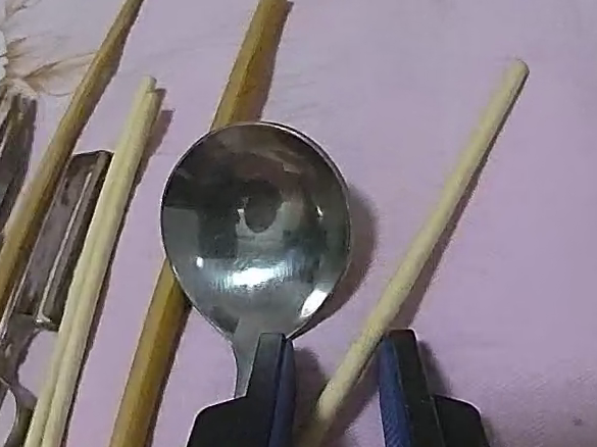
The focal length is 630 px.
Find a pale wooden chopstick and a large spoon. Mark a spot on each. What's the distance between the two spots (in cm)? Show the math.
Pale wooden chopstick: at (41, 187), depth ≈ 17.7 cm
Large spoon: at (257, 205), depth ≈ 12.9 cm
Gap across the image ≈ 7.3 cm
Depth gap = 17.7 - 12.9 = 4.8 cm
Total distance = √(gap across the image² + depth gap²) = √(7.3² + 4.8²) = 8.7 cm
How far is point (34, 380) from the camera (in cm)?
14.5
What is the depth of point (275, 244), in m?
0.13
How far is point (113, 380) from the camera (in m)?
0.14
